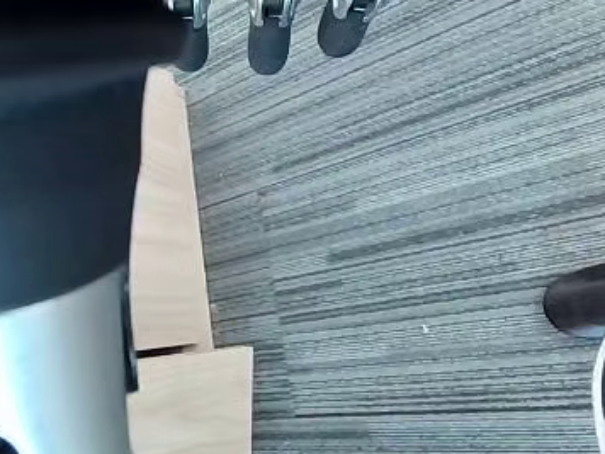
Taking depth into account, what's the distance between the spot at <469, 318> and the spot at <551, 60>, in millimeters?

It's about 302 millimeters.

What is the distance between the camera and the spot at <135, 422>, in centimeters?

The spot at <135, 422> sits about 62 centimeters away.

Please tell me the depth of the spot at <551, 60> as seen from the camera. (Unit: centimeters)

Estimated at 63 centimeters.

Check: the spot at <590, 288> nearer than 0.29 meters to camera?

no

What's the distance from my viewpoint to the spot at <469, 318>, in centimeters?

Around 65 centimeters.

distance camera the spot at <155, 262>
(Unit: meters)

The spot at <155, 262> sits about 0.76 meters away.

